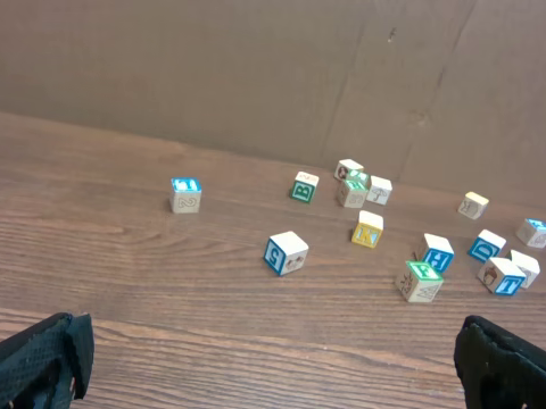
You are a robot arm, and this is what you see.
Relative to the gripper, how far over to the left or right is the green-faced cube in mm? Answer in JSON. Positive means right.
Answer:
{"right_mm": 160}
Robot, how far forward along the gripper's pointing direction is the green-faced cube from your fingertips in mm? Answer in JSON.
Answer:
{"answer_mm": 230}
